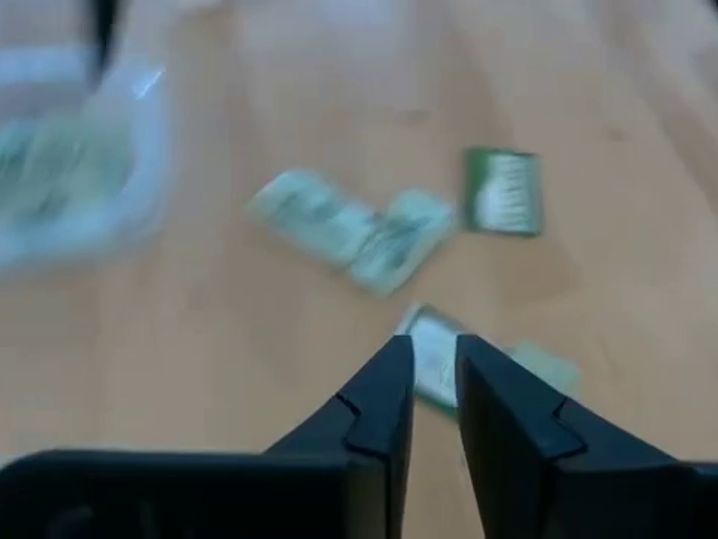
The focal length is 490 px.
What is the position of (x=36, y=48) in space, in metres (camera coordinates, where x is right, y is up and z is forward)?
(-0.194, 0.133, 0.297)

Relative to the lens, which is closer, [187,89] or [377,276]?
[377,276]

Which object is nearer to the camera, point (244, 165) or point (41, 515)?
point (41, 515)

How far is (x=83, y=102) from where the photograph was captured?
28.0 centimetres

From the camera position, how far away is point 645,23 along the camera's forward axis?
1.060 feet

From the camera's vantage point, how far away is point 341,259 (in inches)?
9.61

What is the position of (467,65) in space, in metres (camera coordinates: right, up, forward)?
(0.068, 0.128, 0.302)

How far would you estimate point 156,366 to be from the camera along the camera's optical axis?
8.74 inches

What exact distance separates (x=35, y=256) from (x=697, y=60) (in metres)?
0.410

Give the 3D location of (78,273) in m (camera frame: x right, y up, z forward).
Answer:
(-0.137, -0.002, 0.239)

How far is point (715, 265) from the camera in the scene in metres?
0.250

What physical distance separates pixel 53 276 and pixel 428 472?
0.656 feet

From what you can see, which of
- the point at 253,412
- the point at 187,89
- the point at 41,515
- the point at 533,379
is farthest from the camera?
the point at 187,89

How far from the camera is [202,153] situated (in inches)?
10.63

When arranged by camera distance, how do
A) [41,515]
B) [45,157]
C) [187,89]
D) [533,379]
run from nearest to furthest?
[41,515] → [533,379] → [45,157] → [187,89]

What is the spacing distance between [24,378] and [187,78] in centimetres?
18.4

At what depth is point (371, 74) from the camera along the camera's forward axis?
0.973 ft

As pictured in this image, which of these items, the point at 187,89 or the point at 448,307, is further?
the point at 187,89

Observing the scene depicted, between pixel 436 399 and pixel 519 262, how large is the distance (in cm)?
8.4

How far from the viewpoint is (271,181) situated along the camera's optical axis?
263mm

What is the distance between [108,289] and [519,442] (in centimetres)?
22.4

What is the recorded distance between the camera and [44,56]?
29.5cm

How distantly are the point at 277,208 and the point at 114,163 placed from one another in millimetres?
92
